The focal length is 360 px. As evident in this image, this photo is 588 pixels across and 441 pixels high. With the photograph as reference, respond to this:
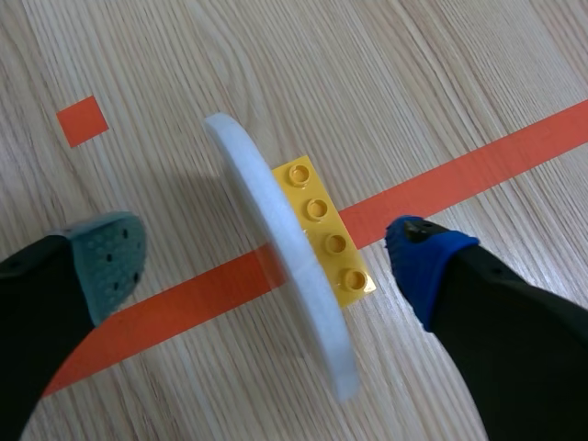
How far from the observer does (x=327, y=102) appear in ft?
0.597

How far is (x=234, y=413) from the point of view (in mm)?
155

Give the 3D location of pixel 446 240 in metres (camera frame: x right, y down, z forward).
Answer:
(0.038, 0.006, 0.093)

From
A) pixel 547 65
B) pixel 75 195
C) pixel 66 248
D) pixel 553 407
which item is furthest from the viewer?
pixel 547 65

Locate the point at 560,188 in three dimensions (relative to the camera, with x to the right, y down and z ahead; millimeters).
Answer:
(131, -15, 178)

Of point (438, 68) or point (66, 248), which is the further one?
point (438, 68)

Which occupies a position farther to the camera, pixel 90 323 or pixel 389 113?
pixel 389 113

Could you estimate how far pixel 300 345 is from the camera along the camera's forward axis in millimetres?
161

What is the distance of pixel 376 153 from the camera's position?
0.584 ft

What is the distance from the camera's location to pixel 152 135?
17.6 centimetres

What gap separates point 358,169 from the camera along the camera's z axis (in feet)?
0.579

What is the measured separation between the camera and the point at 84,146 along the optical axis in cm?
17.4

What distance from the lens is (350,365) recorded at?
0.283ft

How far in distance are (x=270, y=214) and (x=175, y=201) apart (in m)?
0.106

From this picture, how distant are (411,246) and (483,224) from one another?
89 mm

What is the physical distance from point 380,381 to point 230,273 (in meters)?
0.083

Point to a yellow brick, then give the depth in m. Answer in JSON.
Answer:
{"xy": [326, 225], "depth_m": 0.148}

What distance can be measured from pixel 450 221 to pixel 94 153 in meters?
0.176
